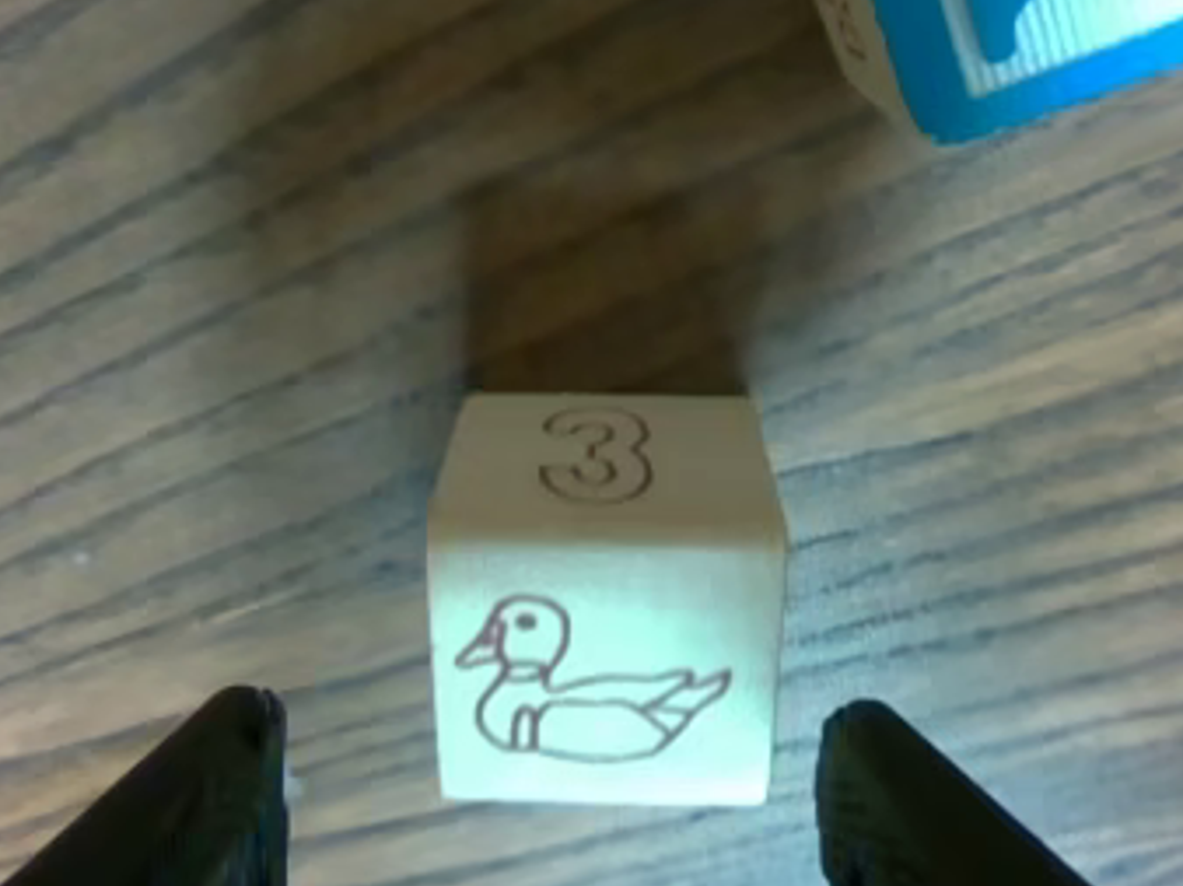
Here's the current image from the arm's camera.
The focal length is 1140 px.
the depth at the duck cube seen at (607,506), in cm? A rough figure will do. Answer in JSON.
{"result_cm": 10}

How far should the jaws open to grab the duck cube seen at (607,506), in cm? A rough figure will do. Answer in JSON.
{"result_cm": 3}

